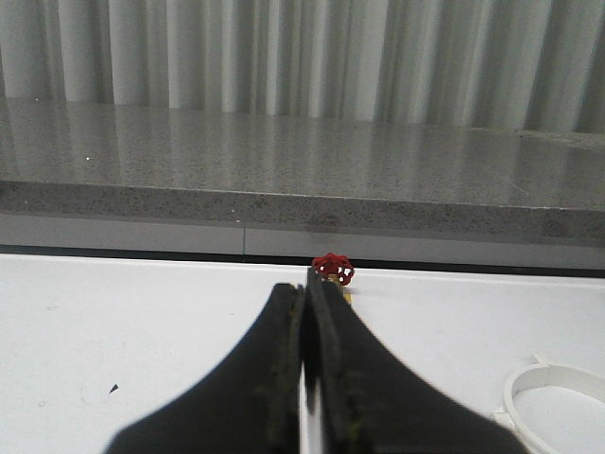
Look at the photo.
Who is nearer to the camera, the spot at pixel <112, 328> or the spot at pixel <388, 359>? Reply in plain English.
The closer one is the spot at pixel <388, 359>.
The spot at pixel <299, 29> is how far from the camera in centimetres? Reply in plain English.
108.5 cm from the camera.
The spot at pixel <374, 82> farther than the spot at pixel <527, 262> by in centimetres? Reply in plain English.
Estimated 50.2 cm.
Estimate how far the spot at pixel <431, 106> lies from the spot at pixel <562, 73> in the physical scene. Answer in centimetres. Reply in plain English.
My estimate is 32.2 cm.
What's the camera's distance to the spot at pixel <562, 73> in centimetres? Reply in plain English.
Somewhere near 113.7 cm.
how far away is the spot at pixel <431, 106> from the camera in this shot
Answer in centimetres. Reply in plain English.
Around 115.7 cm.
